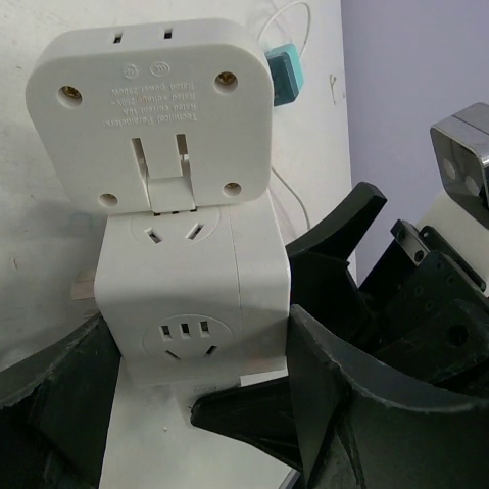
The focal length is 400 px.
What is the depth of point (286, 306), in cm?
12.8
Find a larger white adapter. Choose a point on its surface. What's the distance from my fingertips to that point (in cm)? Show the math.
Where the fingertips would meet: at (206, 313), depth ≈ 14.8 cm
Larger white adapter: at (152, 113), depth ≈ 10.3 cm
Ahead = object depth - fingertip depth = 10.3 - 14.8 = -4.5 cm
Right of the fingertips ≈ -1.2 cm
Down from the fingertips ≈ -5.9 cm
Total distance = √(ahead² + right² + down²) = √((-4.5)² + (-1.2)² + (-5.9)²) = 7.5 cm
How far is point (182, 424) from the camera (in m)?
0.228
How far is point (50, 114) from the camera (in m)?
0.100
